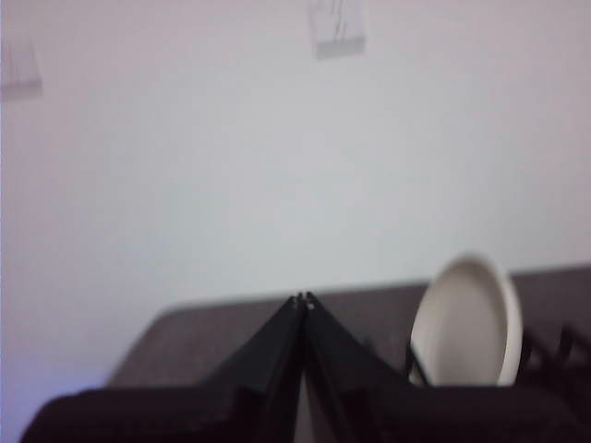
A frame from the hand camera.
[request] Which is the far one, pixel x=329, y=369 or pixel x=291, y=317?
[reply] Pixel x=291, y=317
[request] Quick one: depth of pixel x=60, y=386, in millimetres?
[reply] 924mm
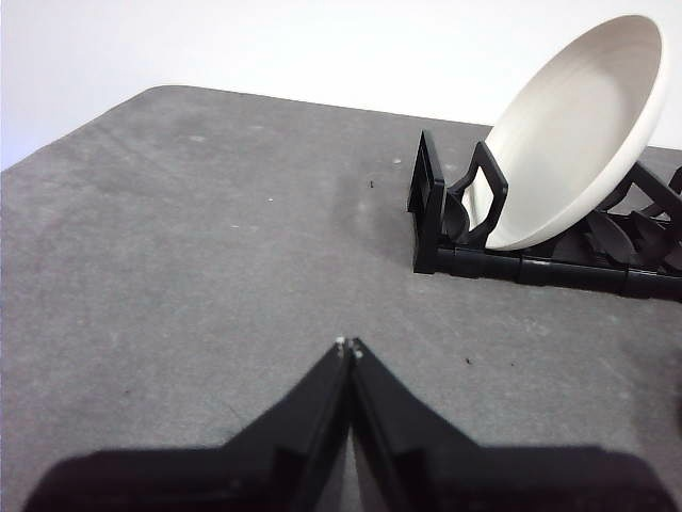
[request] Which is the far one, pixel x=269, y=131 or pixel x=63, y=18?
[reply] Pixel x=63, y=18
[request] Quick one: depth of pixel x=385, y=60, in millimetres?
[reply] 718mm
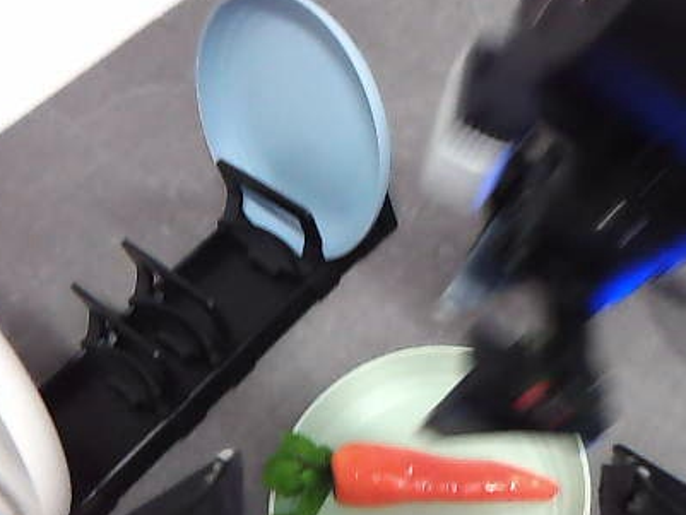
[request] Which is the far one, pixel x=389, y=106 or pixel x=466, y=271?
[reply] Pixel x=389, y=106
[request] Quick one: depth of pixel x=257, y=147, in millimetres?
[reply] 631mm
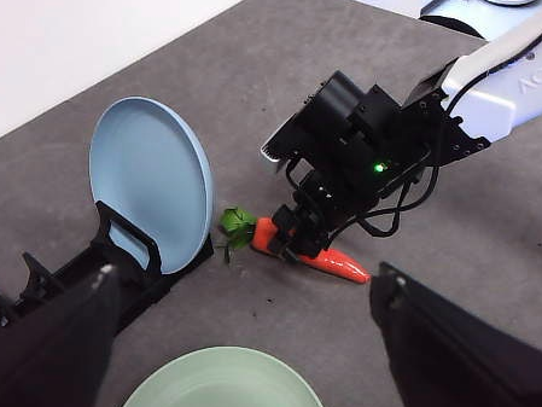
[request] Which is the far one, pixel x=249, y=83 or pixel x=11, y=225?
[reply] Pixel x=249, y=83
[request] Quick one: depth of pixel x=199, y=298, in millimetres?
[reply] 615mm
